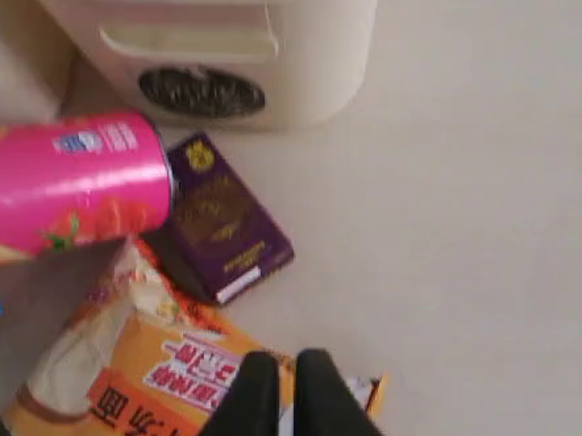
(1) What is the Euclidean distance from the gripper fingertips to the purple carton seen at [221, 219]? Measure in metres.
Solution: 0.230
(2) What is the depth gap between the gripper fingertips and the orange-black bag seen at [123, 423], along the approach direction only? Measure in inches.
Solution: 5.8
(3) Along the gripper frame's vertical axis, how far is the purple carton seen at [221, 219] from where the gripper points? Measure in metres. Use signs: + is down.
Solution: 0.047
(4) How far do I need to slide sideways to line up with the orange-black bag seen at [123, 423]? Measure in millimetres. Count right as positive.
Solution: -74
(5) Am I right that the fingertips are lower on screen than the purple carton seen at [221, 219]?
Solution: yes
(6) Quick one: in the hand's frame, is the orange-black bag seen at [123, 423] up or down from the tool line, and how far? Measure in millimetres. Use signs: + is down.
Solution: 118
